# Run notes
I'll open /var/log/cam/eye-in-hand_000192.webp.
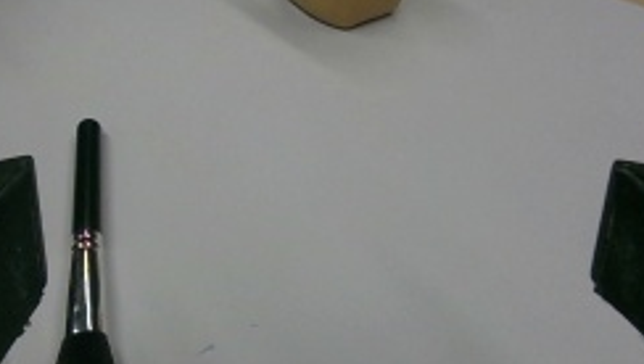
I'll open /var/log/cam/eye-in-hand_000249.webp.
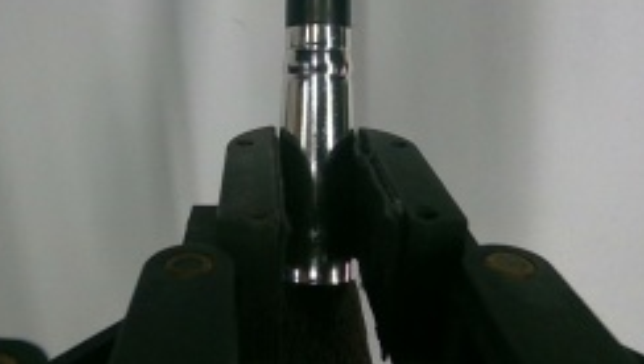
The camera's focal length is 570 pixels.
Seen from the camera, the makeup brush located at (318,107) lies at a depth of 9 centimeters.
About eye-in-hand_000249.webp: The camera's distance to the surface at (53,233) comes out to 16 centimeters.
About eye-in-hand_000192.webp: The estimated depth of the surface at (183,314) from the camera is 21 centimeters.
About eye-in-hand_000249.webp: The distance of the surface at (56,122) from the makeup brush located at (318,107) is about 10 centimeters.
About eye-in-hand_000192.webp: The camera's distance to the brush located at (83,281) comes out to 21 centimeters.
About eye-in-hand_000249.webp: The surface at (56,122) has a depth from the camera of 15 centimeters.
